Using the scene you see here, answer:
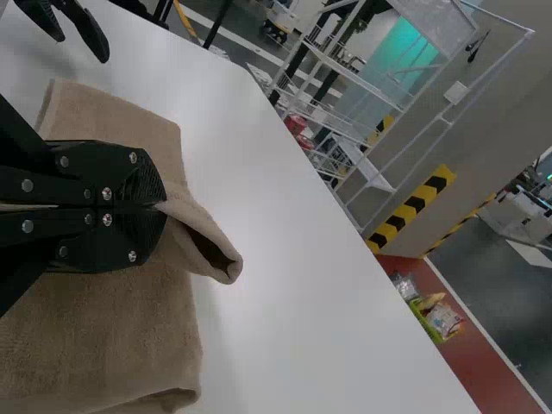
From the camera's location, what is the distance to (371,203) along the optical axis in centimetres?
248.5

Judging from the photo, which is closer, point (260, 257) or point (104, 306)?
point (104, 306)

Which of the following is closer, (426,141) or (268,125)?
(268,125)

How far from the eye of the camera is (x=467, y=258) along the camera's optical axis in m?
3.807

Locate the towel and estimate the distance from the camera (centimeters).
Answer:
(104, 336), 25.1 centimeters

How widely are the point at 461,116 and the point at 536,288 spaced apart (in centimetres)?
376.3

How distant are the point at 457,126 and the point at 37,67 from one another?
2201 mm

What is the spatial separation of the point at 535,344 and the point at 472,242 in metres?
1.638

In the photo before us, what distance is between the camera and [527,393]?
90.50 inches

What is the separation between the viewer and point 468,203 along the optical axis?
251.8 centimetres

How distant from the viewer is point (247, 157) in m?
0.654

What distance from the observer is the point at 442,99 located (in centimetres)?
221.6

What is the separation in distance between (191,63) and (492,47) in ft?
6.476

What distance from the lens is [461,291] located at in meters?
2.987

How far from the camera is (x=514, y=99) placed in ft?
6.172

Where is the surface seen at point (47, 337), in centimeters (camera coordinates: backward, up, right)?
(-23.8, -9.4, -16.5)

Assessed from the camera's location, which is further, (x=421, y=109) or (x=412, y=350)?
(x=421, y=109)

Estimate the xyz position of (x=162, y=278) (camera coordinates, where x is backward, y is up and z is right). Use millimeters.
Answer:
(-303, -66, -105)
